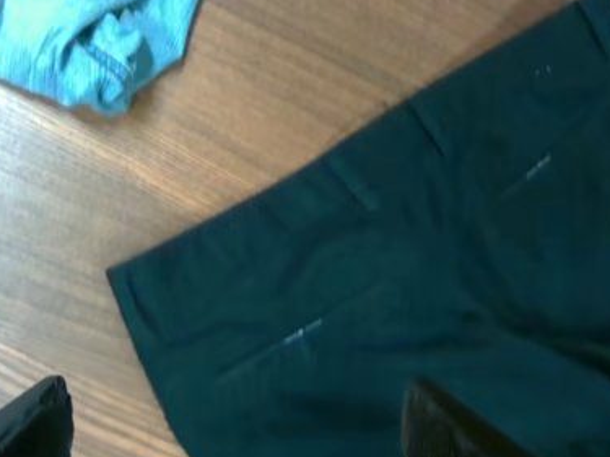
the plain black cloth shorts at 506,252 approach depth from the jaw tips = 10 inches
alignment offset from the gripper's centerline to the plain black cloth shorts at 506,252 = right: 8 inches; down: 5 inches
